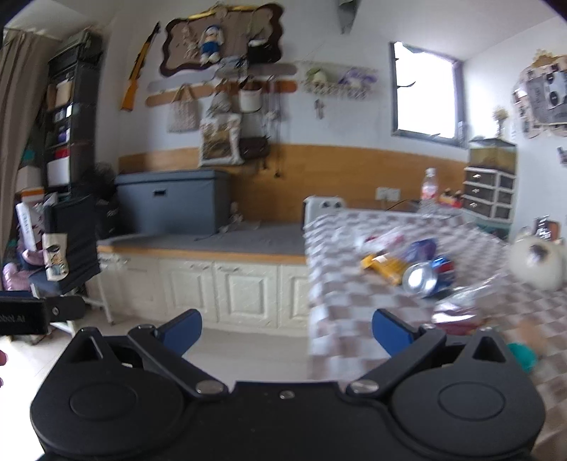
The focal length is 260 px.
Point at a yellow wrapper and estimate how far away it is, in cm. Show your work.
Pixel: (385, 268)
Opposite edges: (379, 275), (388, 255)
Span in pixels = sqrt((388 - 379)^2 + (275 - 255)^2) = 22 px
Physical span ≈ 4.0 cm
Depth = focal length * physical span / span in pixels = 260 * 4.0 / 22 = 47.3 cm
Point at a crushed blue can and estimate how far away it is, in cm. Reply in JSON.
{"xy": [425, 277], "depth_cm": 37.0}
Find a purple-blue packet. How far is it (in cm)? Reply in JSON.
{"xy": [422, 248], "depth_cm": 46.0}
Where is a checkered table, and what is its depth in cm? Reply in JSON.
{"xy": [340, 284], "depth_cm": 43.6}
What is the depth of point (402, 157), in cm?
165.7
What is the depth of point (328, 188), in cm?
175.0
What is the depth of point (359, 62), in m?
1.482
